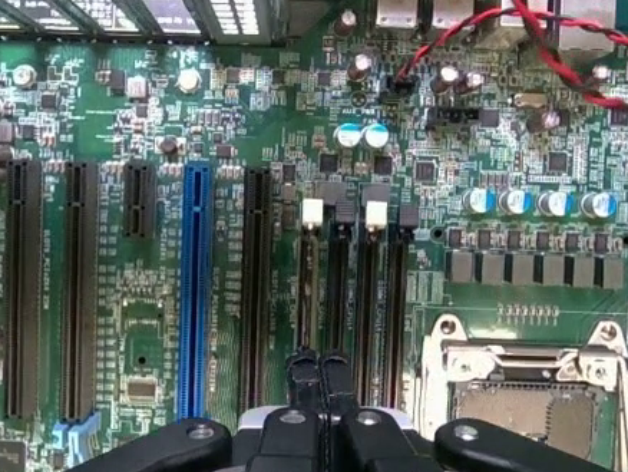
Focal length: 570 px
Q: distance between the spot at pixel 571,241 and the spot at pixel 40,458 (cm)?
20.4 cm
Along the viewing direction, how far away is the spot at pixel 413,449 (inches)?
4.0 in
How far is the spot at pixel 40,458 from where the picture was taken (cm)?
19.9 cm
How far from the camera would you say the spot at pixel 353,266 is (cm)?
19.9 cm
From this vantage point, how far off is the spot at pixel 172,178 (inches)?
7.7 in
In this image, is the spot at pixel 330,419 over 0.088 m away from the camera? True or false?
true
